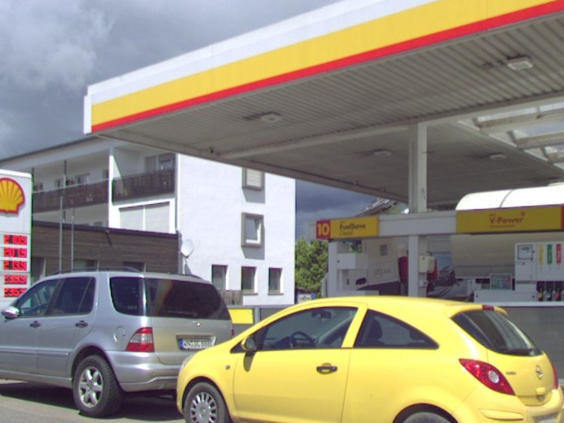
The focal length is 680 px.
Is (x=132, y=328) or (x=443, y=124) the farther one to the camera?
(x=443, y=124)

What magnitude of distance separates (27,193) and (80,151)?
14662mm

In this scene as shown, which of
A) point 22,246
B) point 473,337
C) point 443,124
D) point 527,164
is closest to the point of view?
point 473,337

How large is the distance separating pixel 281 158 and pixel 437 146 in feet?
14.1

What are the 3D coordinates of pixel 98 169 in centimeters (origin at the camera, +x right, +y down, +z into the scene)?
(-1016, -222, 3777)

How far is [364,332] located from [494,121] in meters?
11.7

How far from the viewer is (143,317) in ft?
25.0

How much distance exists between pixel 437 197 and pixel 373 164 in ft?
22.5

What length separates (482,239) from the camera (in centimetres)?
1502

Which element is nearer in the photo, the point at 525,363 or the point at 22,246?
the point at 525,363

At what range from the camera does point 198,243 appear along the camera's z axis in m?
31.3

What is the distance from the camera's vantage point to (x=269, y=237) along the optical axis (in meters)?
35.1

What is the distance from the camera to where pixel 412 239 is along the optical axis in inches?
566

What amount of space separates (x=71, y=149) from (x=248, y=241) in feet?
36.1

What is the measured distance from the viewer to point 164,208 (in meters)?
31.4

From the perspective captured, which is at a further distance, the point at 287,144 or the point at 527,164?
the point at 527,164

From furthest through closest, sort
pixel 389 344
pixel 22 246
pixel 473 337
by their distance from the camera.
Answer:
pixel 22 246 > pixel 389 344 > pixel 473 337

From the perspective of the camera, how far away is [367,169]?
20.6m

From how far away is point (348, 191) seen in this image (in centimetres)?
2336

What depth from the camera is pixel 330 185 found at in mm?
22557

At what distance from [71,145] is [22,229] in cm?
1496

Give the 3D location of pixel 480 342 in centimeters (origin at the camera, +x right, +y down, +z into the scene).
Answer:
(149, 96, 501)

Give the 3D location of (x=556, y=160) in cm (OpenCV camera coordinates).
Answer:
(790, -142, 1952)
